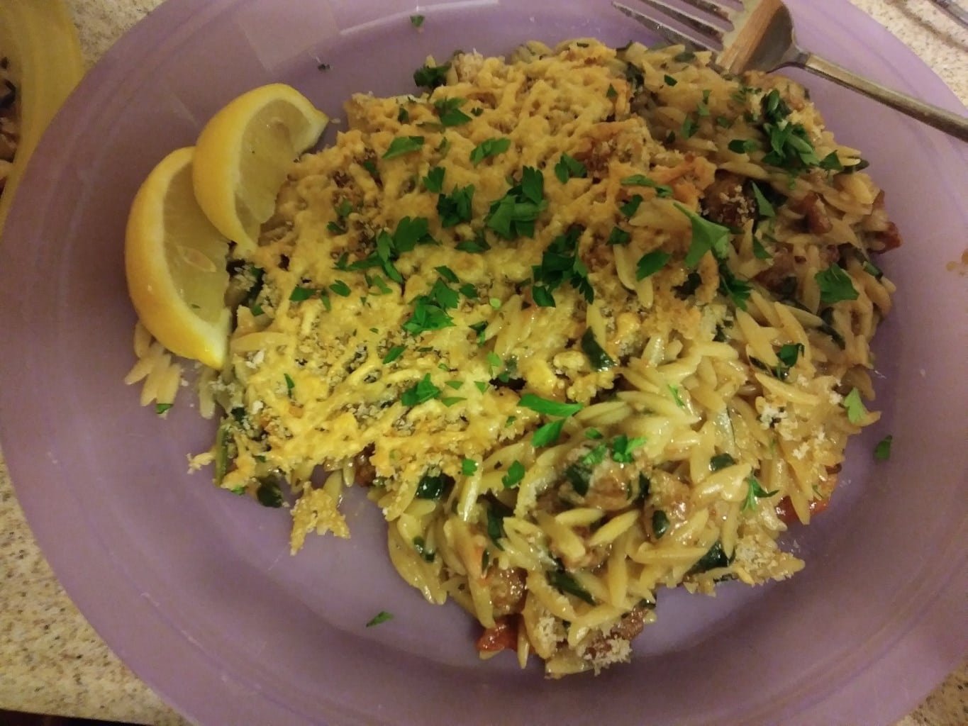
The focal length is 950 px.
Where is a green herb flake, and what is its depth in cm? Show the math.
Pixel: (705, 238)
Edges: (678, 203), (719, 259)
Span in pixels = √((719 - 678)² + (259 - 203)²) = 69 px
Actual span ≈ 1.9 cm
Distance = focal length × actual span / span in pixels = 950 × 1.9 / 69 = 26.2 cm
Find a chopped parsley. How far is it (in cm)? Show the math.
Pixel: (562, 269)
Edges: (548, 307), (578, 225)
Span in pixels = √((578 - 548)² + (307 - 225)²) = 87 px
Actual span ≈ 2.4 cm
Distance = focal length × actual span / span in pixels = 950 × 2.4 / 87 = 26.2 cm
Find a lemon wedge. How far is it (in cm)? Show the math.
Pixel: (177, 264)
Edges: (159, 163), (195, 358)
Span in pixels = √((195 - 159)² + (358 - 163)²) = 198 px
Actual span ≈ 5.5 cm
Distance = focal length × actual span / span in pixels = 950 × 5.5 / 198 = 26.4 cm
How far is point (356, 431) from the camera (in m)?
0.265
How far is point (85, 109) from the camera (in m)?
0.278
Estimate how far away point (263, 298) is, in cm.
27.4
